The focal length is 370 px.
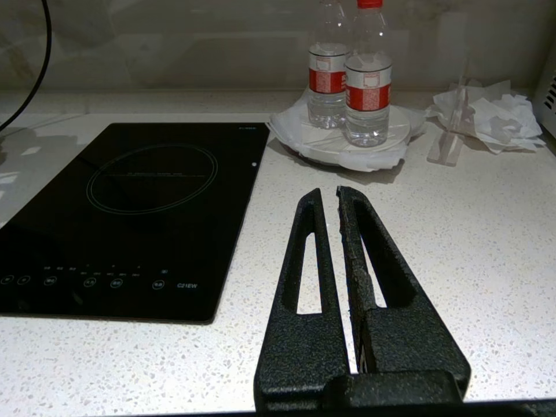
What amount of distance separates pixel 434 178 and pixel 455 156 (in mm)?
69

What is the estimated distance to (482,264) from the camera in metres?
0.396

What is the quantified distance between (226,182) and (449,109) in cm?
39.5

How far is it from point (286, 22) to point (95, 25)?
34.3cm

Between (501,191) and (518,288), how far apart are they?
0.177m

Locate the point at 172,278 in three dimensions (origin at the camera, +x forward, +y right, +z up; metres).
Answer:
(0.410, -0.112, -0.075)

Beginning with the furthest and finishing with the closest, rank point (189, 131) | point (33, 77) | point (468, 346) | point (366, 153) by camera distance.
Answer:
point (33, 77) > point (189, 131) > point (366, 153) > point (468, 346)

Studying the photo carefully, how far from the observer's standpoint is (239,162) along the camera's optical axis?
589mm

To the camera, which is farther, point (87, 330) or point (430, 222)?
point (430, 222)

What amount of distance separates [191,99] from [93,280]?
43.5 cm

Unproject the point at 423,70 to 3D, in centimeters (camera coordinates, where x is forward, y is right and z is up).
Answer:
(66.2, 26.5, 25.2)

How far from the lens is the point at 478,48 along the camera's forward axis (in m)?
0.625

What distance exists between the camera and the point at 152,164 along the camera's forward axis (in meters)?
0.601

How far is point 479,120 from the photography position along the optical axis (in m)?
0.564

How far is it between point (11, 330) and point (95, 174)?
10.71 inches

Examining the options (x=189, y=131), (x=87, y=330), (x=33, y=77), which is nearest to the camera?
(x=87, y=330)

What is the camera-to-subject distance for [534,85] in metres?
0.646

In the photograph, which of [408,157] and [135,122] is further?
[135,122]

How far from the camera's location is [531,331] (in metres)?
0.329

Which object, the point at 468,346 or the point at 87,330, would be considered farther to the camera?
the point at 87,330

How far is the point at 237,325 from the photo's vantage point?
36.4 centimetres

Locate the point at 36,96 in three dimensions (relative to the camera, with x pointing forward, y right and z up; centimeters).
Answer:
(79.2, -48.5, 22.7)

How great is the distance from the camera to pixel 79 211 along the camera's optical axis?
51.9 cm
